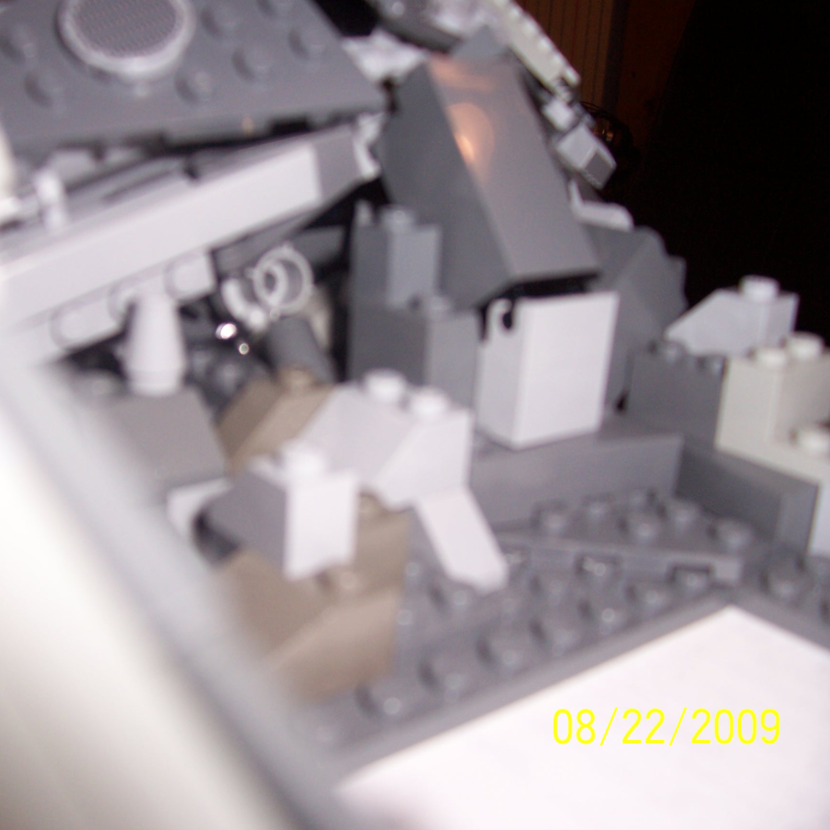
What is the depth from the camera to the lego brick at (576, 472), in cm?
14.7
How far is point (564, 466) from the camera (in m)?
0.142
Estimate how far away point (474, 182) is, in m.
0.137
